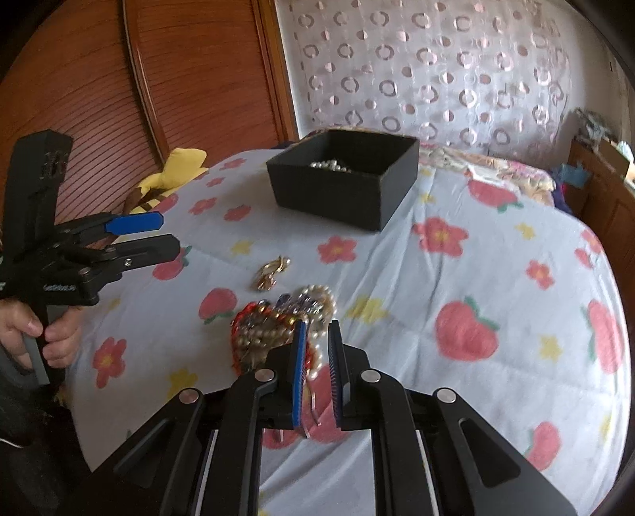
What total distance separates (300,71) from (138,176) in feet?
5.895

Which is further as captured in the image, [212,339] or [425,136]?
[425,136]

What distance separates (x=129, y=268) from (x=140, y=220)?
0.099 m

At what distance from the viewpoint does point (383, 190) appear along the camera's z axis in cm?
18.5

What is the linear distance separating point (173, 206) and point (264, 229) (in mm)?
206

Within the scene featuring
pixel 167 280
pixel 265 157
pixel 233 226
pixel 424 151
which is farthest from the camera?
pixel 424 151

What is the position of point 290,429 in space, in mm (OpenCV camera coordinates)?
(-8, 52, 65)

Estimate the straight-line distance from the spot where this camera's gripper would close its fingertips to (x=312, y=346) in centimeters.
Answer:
1.8

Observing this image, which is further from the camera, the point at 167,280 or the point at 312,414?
the point at 167,280

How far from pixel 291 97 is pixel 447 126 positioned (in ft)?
4.601

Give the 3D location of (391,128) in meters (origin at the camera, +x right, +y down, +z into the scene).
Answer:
(0.619, -1.145, 1.720)

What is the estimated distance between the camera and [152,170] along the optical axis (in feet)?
2.285

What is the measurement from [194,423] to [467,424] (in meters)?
0.080

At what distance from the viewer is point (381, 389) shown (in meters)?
0.069

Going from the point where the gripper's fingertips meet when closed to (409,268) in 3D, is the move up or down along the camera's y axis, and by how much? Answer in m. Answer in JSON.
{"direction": "up", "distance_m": 0.036}

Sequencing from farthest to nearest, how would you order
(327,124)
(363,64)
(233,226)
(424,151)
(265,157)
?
(327,124), (363,64), (424,151), (265,157), (233,226)

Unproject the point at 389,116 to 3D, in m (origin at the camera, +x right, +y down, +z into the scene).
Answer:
(0.593, -1.224, 1.654)

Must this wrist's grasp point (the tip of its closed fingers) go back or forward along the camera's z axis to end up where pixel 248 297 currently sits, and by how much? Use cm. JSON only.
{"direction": "forward", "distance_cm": 5.4}

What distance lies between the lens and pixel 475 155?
3.131 ft

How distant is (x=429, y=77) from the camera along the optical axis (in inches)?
49.44

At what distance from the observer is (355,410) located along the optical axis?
66mm

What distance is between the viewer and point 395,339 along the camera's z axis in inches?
5.60

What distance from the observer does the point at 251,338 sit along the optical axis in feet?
0.445

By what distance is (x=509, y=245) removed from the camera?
18.0 cm

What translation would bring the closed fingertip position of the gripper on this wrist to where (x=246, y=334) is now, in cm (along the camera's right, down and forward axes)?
(-4.3, 0.3, 0.8)

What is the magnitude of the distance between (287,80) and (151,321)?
91.49 inches

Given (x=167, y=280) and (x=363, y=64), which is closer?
(x=167, y=280)
